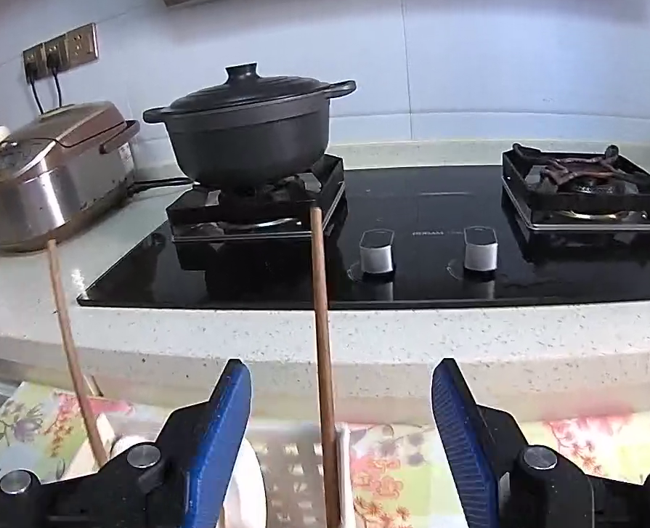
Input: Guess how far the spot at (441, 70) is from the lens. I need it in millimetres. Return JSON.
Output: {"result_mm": 763}
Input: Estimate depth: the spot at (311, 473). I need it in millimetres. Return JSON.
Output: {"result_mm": 229}
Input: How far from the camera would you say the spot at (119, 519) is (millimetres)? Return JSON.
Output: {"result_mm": 62}
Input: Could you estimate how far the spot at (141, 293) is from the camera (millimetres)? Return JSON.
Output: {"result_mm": 471}
